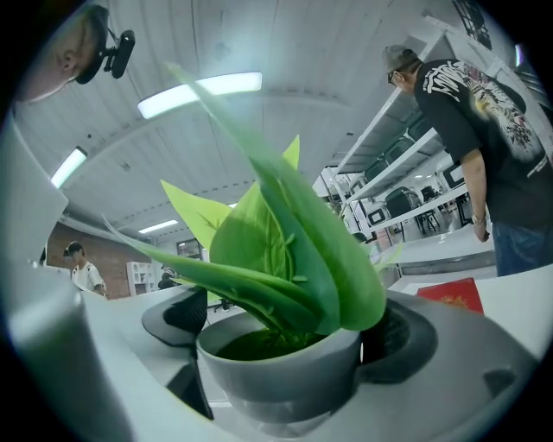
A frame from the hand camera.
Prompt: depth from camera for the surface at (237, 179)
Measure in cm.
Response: approximately 286 cm

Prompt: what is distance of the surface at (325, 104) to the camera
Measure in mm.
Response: approximately 1438 mm

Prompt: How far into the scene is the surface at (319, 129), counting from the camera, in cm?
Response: approximately 210 cm

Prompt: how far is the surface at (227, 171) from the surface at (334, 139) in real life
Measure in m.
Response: approximately 2.33 m

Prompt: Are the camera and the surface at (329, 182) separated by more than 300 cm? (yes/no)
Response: yes

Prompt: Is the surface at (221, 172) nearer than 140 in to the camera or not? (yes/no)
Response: yes

